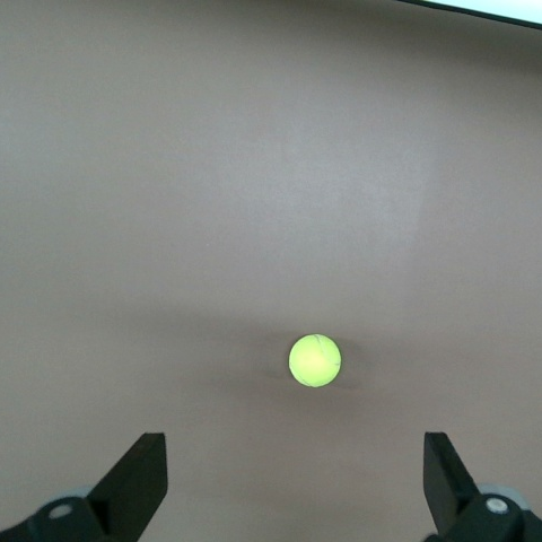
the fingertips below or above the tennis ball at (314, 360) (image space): Below.
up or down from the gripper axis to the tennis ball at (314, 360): Down.
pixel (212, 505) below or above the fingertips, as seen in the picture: Below.
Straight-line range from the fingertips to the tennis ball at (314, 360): 15 in.
